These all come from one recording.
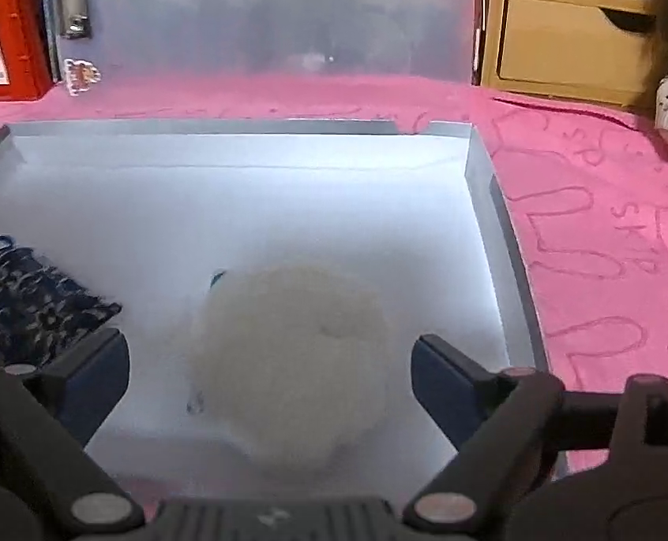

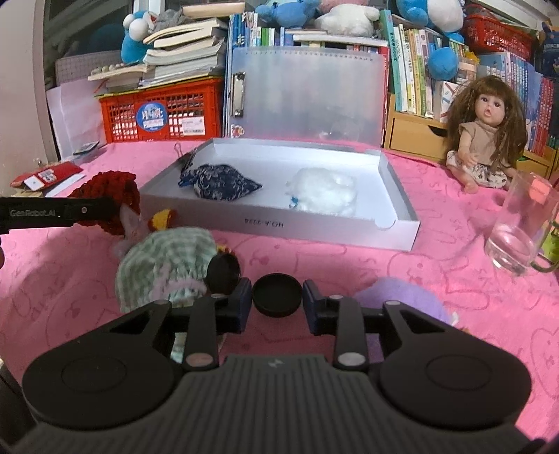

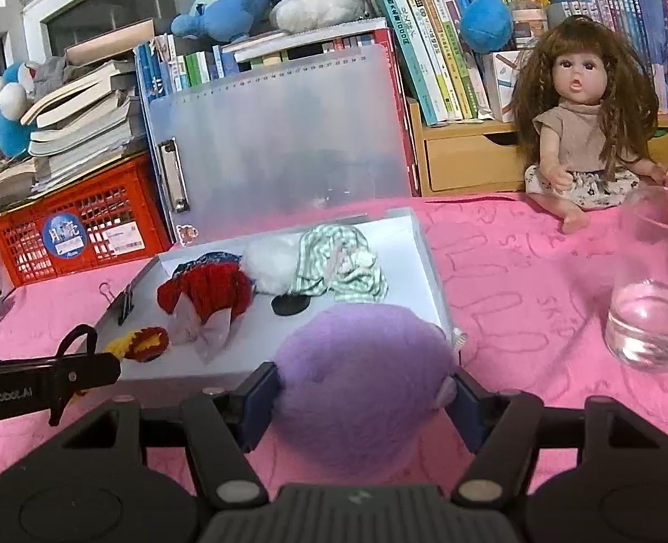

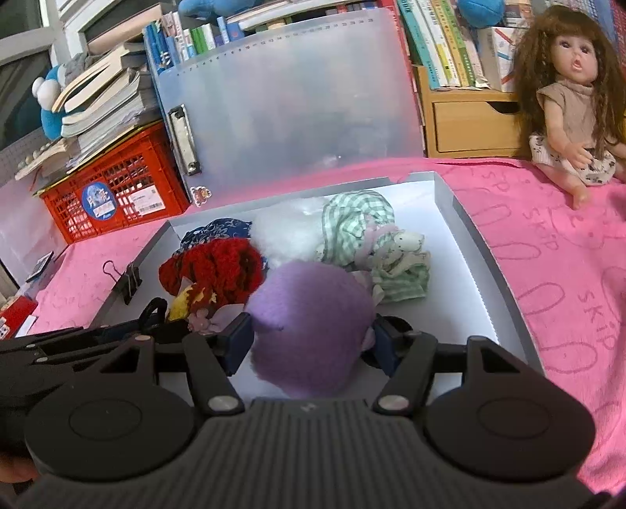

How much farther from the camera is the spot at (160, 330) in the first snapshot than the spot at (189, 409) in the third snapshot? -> 6.5 inches
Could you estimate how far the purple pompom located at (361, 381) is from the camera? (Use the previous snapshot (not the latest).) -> 4.8 inches
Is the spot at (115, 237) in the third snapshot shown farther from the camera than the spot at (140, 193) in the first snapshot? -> Yes
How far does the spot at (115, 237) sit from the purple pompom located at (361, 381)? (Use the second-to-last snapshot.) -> 22.2 inches
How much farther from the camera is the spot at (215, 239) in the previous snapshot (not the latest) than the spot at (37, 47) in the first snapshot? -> 4.2 inches
